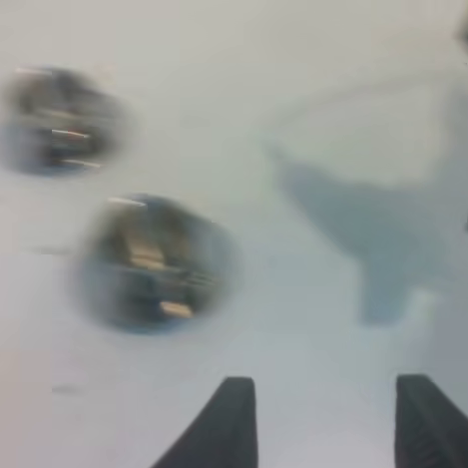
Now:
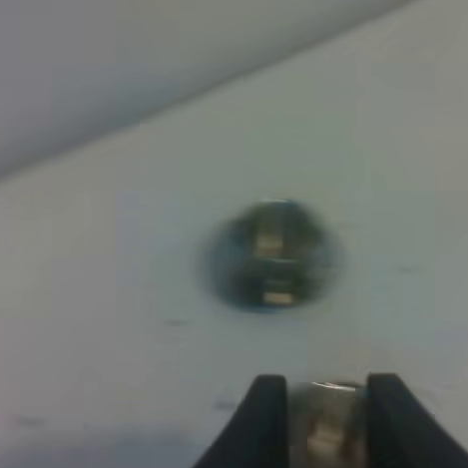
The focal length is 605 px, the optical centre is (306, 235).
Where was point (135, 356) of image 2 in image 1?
out of view
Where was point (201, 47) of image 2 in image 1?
out of view
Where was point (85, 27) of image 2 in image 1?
out of view
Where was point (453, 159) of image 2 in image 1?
[224, 20]
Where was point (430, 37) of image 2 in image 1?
out of view
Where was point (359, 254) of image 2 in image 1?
[143, 106]
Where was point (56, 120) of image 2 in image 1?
out of view
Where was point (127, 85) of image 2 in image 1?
out of view
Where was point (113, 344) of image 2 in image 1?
out of view
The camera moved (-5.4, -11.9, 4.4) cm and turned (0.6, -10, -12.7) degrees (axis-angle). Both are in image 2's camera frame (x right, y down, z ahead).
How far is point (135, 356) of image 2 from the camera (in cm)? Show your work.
Match in image 1: out of view, so can't triangulate
Depth ≈ 36.8 cm
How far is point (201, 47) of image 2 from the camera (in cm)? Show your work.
Match in image 1: out of view, so can't triangulate
Depth ≈ 51.7 cm
